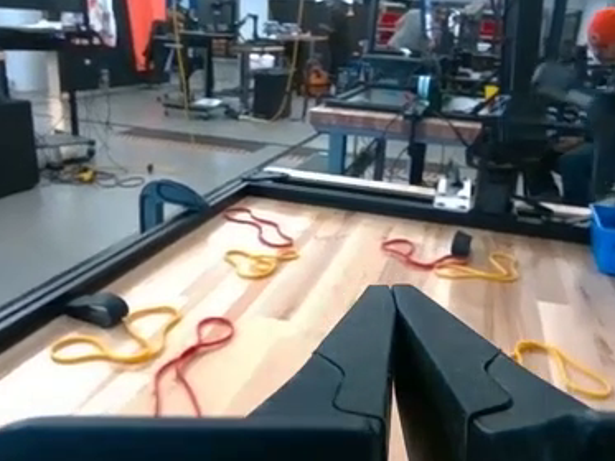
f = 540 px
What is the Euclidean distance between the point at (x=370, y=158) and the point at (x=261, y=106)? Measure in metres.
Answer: Estimated: 2.598 m.
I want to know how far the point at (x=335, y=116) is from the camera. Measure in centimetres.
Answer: 181.6 cm from the camera.
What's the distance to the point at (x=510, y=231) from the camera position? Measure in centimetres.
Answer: 72.4 cm, roughly.
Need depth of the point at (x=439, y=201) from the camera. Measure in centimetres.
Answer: Its depth is about 77.5 cm.
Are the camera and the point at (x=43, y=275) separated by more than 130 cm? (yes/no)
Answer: yes
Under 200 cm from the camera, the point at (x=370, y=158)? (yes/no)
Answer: no
